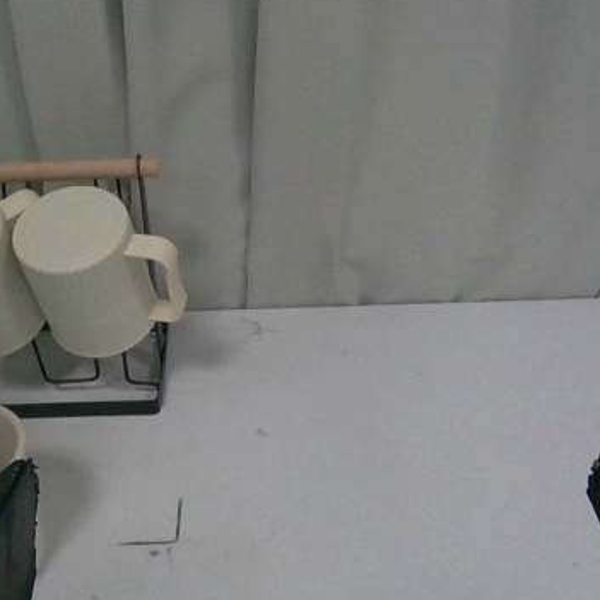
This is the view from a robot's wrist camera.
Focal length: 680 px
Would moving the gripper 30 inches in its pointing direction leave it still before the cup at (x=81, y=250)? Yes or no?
no

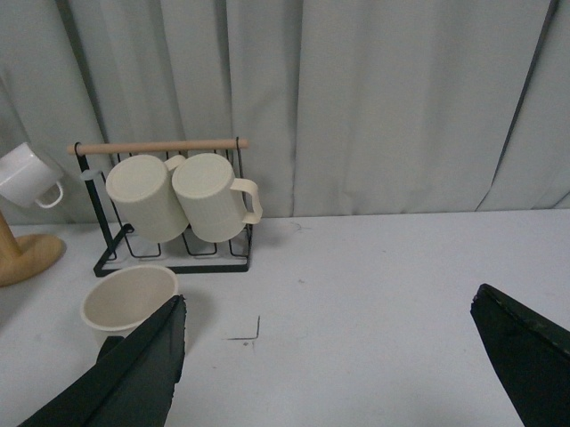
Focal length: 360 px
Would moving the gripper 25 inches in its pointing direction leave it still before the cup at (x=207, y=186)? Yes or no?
no

